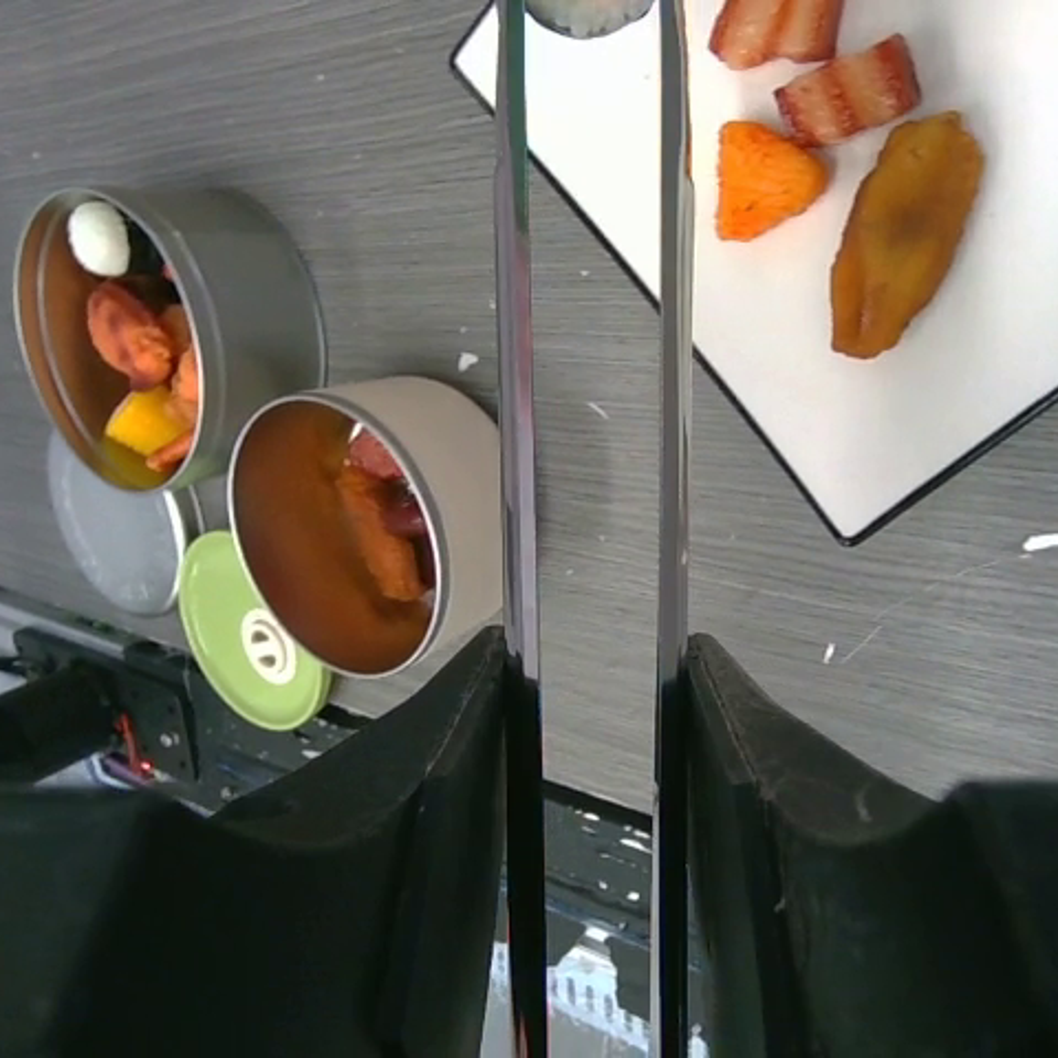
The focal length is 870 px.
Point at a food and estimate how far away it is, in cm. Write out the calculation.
Location: (913, 203)
Edges: (849, 215), (953, 252)
Apparent size = √((953 - 849)² + (252 - 215)²) = 110 px
Real size ≈ 3.0 cm
Distance from the camera = focal length × real size / apparent size = 870 × 3.0 / 110 = 23.7 cm
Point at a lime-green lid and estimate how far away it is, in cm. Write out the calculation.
Location: (265, 677)
Edges: (184, 560), (302, 724)
Apparent size = √((302 - 184)² + (724 - 560)²) = 202 px
Real size ≈ 11.3 cm
Distance from the camera = focal length × real size / apparent size = 870 × 11.3 / 202 = 48.7 cm
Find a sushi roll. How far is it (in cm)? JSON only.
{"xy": [109, 243], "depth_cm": 37.9}
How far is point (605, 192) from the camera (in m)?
0.286
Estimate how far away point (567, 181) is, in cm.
29.0
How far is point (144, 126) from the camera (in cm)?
41.4
